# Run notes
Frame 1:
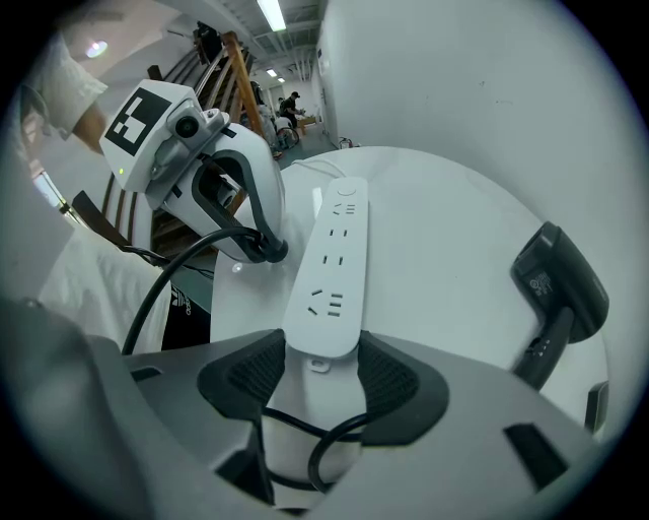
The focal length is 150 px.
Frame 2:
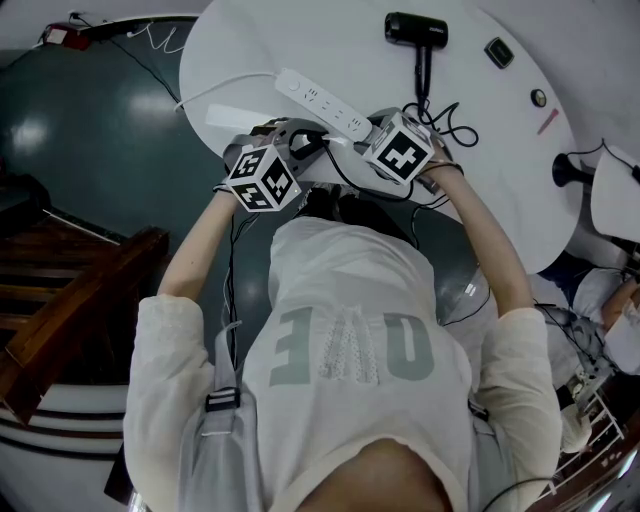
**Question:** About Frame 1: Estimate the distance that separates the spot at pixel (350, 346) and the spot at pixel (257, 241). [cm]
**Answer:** 10 centimetres

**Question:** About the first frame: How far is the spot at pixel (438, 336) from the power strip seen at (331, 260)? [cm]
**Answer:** 11 centimetres

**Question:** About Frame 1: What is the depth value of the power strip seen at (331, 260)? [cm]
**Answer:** 11 centimetres

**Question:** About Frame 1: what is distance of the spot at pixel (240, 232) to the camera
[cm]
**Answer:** 10 centimetres

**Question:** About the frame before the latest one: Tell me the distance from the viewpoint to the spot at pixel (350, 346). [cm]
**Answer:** 9 centimetres

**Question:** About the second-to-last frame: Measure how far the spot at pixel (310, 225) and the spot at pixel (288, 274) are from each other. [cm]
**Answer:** 7 centimetres

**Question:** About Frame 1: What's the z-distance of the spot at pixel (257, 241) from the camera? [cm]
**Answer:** 11 centimetres

